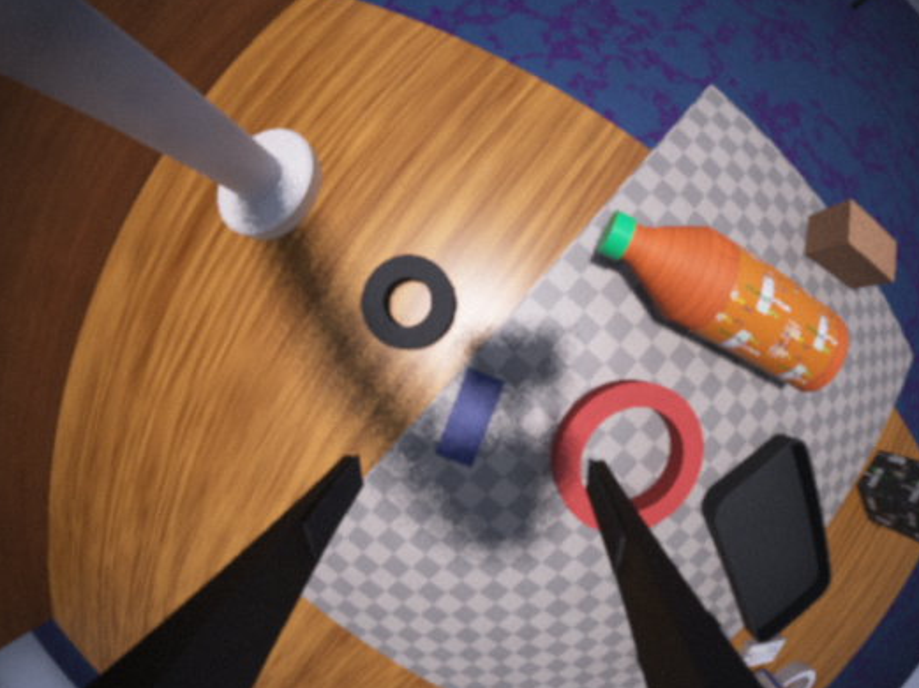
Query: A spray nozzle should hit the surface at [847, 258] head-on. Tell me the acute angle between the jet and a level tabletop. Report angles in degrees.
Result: approx. 0 deg
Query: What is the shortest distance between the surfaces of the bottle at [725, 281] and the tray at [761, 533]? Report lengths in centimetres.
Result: approx. 4 centimeters
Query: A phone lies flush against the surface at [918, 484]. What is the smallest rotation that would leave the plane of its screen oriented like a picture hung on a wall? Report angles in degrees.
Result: approx. 0 deg
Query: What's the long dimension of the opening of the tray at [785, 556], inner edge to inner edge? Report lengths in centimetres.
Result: approx. 21 centimeters
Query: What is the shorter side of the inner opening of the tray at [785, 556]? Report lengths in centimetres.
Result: approx. 10 centimeters
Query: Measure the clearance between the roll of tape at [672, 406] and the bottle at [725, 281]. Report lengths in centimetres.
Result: approx. 4 centimeters
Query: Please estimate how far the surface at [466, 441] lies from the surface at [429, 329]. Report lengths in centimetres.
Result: approx. 8 centimeters
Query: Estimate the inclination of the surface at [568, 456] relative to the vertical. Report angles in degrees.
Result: approx. 89 deg
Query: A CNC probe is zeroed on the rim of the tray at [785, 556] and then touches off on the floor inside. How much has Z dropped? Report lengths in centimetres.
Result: approx. 2 centimeters
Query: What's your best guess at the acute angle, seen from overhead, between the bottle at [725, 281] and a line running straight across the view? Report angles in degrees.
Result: approx. 24 deg
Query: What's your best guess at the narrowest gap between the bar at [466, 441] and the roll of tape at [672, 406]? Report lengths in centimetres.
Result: approx. 5 centimeters
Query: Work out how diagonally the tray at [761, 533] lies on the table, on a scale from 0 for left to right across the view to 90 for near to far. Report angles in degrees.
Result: approx. 61 deg
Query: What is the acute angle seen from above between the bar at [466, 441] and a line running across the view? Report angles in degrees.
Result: approx. 69 deg
